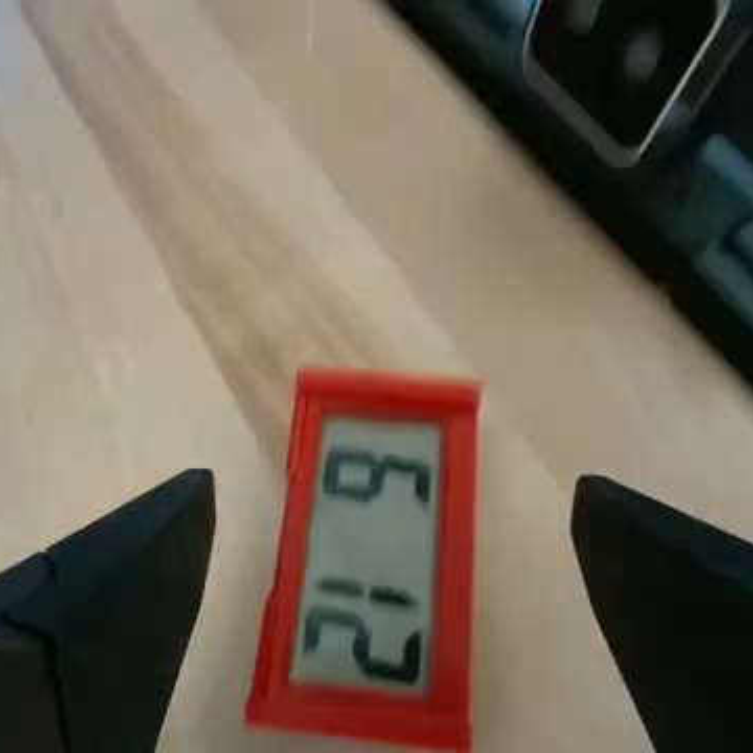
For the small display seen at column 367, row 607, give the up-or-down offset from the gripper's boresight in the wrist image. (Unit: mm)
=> 20mm down.
